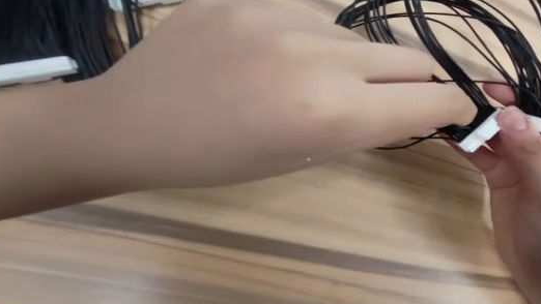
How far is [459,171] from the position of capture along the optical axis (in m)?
0.193

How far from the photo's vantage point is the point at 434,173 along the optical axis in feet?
0.634

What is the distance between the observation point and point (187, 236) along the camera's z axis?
7.37 inches

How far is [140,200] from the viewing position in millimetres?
186

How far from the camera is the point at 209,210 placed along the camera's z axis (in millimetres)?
187

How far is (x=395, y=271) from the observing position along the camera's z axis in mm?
190

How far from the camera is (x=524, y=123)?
0.119 metres

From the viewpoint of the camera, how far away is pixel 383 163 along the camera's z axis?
0.193 m

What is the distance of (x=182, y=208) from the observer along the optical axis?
187mm
